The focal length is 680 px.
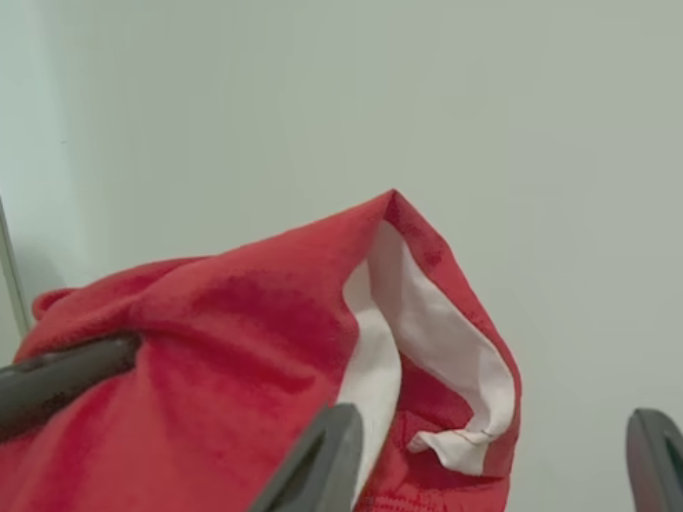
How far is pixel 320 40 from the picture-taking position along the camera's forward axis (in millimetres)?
786

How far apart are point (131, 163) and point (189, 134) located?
0.355ft

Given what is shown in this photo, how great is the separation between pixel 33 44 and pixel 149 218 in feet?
0.80

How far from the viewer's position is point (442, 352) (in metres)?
0.21

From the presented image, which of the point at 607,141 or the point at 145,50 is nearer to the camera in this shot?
the point at 607,141

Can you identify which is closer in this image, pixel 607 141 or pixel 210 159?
pixel 607 141

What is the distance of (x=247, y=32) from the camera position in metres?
0.84

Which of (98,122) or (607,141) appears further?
(98,122)

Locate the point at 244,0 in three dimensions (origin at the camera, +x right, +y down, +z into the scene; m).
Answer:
(-0.097, -0.271, 0.835)

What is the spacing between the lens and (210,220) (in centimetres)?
91.2

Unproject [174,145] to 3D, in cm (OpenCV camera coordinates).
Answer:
(-19.5, -12.8, 92.8)

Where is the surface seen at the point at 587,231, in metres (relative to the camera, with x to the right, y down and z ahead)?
(0.232, -0.028, 0.636)

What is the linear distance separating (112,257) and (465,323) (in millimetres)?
858

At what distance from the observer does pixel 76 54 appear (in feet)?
3.28

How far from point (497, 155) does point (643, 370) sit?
10.14 inches

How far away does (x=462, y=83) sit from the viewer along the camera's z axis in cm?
69.7

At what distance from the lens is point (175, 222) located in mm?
946

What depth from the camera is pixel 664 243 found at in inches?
23.38

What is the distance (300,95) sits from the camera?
0.81 m

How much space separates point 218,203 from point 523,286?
0.40 meters

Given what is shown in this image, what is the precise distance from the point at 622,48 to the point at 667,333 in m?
0.26
